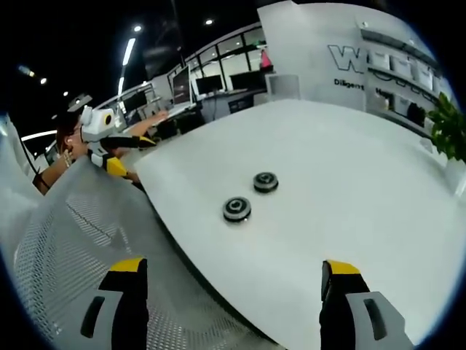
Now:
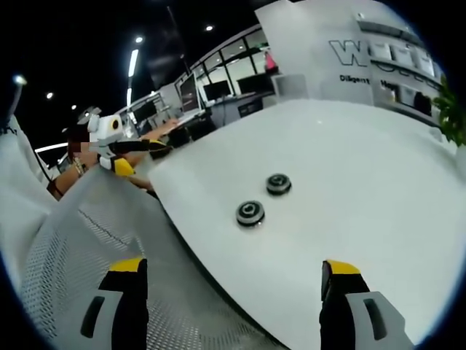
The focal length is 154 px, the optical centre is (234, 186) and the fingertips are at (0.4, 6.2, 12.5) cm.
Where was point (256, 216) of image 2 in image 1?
[242, 212]
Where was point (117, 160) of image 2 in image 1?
[110, 159]
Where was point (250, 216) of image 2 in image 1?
[236, 212]
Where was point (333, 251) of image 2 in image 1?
[320, 250]
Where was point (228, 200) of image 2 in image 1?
[214, 196]
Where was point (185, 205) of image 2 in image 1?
[171, 199]
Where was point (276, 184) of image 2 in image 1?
[263, 181]
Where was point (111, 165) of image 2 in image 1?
[102, 162]
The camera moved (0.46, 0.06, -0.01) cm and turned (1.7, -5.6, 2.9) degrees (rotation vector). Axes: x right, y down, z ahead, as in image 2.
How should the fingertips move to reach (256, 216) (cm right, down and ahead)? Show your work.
Same point in image 1: (242, 212)
Lens distortion: small
Corrected for the turn = (242, 212) rotated by (-1.7, 5.6, -2.9) degrees = (259, 216)
Disparity in x = 259 - 256 = 3 px, too small to triangulate
Estimated depth: about 20.9 cm
Right of the camera = (x - centre x) * depth / focal length = (256 - 234) * 20.9 / 154 = 3.0 cm
Down from the camera = (y - centre y) * depth / focal length = (216 - 186) * 20.9 / 154 = 4.1 cm
From the fingertips = (right, down, depth) - fingertips = (3.0, 4.1, 20.9) - (0.4, 6.2, 12.5) = (2.6, -2.1, 8.4) cm
Would the fingertips close on that exact spot? no
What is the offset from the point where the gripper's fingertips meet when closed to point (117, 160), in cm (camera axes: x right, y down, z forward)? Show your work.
Same point in image 1: (110, 159)
Lens distortion: too large to triangulate
Estimated depth: about 21.2 cm
Right of the camera: about -20.8 cm
Down from the camera: about -4.6 cm
From the fingertips = (right, down, depth) - fingertips = (-20.8, -4.6, 21.2) - (0.4, 6.2, 12.5) = (-21.2, -10.8, 8.7) cm
Would the fingertips close on that exact spot? no
